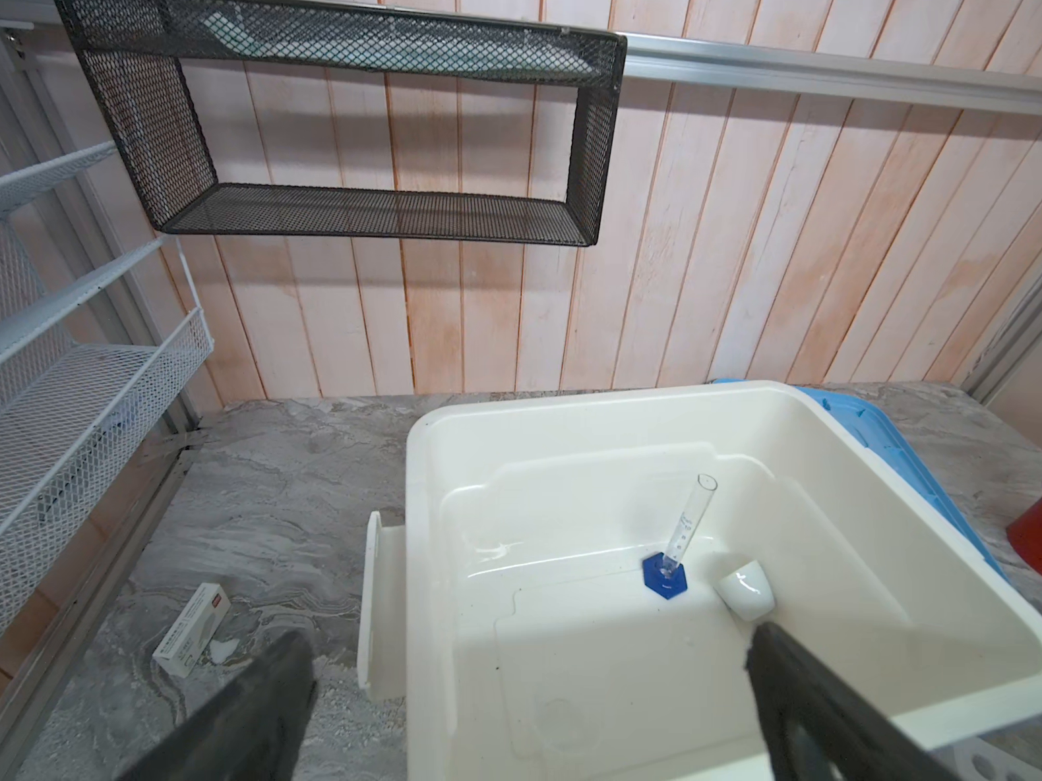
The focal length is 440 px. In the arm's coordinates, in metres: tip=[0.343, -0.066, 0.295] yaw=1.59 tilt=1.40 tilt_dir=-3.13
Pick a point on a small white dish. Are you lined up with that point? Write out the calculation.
Small white dish: at (742, 590)
Spot straight below the gripper: below the image
Offset right in the image ≈ 0.205 m
Offset up in the image ≈ 0.172 m
Image right, in the arm's axes = (cos(yaw), sin(yaw)) = (cos(1.59), sin(1.59)) = (-0.019, 1.000)
Image up, in the arm's axes = (-sin(yaw), cos(yaw)) = (-1.000, -0.019)
Move = offset right × image right + offset up × image up = 0.205 × (-0.019, 1.000) + 0.172 × (-1.000, -0.019) = (-0.176, 0.202) m
Goal = tip + move = (0.343, -0.066) + (-0.176, 0.202) = (0.167, 0.136) m
Distance to move = √((-0.176)² + 0.202²) = 0.268 m
Lined up (within 0.02 m)? 0.268 ≥ 0.02, so no
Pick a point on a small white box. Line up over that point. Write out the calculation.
Small white box: at (188, 636)
Spot straight below the gripper: below the image
Offset right in the image ≈ -0.240 m
Offset up in the image ≈ 0.126 m
Image right, in the arm's axes = (cos(yaw), sin(yaw)) = (cos(1.59), sin(1.59)) = (-0.019, 1.000)
Image up, in the arm's axes = (-sin(yaw), cos(yaw)) = (-1.000, -0.019)
Move = offset right × image right + offset up × image up = -0.240 × (-0.019, 1.000) + 0.126 × (-1.000, -0.019) = (-0.121, -0.242) m
Goal = tip + move = (0.343, -0.066) + (-0.121, -0.242) = (0.222, -0.308) m
Distance to move = √((-0.121)² + (-0.242)²) = 0.271 m
Already lined up (within 0.02 m)? 0.271 ≥ 0.02, so no
